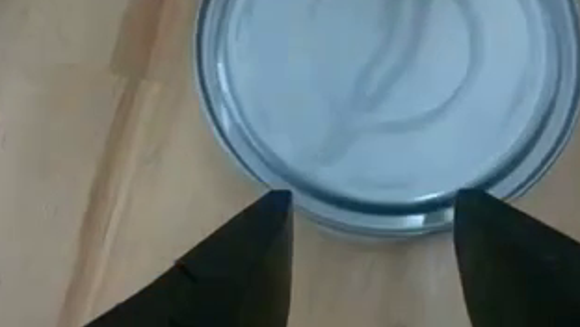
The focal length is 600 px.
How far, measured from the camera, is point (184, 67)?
0.165 m

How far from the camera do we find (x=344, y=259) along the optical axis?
151 millimetres

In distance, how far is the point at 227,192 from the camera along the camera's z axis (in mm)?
157

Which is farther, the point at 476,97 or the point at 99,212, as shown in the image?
the point at 99,212

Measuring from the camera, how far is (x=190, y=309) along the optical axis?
2.57 inches

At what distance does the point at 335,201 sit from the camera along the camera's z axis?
0.426ft

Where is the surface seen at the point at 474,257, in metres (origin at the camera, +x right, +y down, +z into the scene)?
(0.030, 0.015, 0.096)

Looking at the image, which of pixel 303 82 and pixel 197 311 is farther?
pixel 303 82

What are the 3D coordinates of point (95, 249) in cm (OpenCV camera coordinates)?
(-4.8, 2.1, 15.6)

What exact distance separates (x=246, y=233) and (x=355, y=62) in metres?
0.063

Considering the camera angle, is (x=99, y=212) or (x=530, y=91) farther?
(x=99, y=212)

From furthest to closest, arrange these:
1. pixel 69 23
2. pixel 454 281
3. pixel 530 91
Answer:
pixel 69 23 → pixel 454 281 → pixel 530 91

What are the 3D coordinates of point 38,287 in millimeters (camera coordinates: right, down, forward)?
(-62, 30, 154)

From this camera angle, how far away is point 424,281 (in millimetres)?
149

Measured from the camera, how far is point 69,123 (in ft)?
0.537

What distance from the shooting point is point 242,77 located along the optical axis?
5.35 inches

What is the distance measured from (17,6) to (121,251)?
7.8 centimetres

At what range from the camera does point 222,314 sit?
64 mm

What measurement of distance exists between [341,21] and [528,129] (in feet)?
0.159

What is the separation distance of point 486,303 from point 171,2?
0.121 m

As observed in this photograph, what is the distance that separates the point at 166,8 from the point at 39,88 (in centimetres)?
4.1

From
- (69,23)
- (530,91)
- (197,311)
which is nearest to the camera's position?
(197,311)

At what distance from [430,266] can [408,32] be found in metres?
0.058
